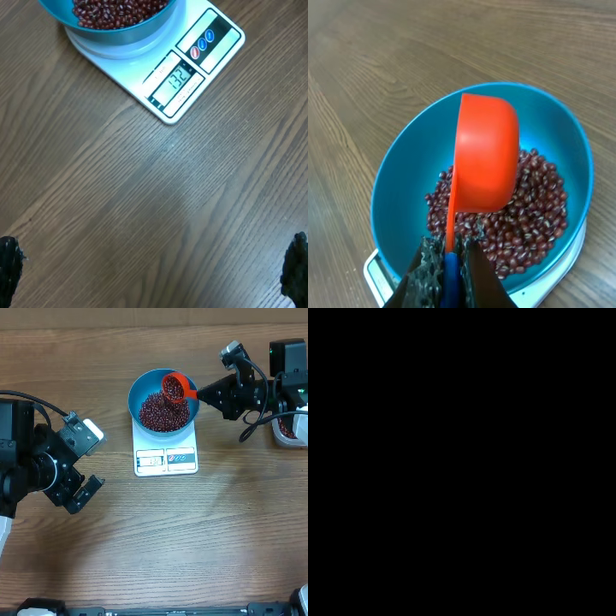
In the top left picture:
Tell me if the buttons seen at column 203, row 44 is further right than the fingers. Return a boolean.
True
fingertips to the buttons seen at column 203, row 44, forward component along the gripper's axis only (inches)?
About 11.8 inches.
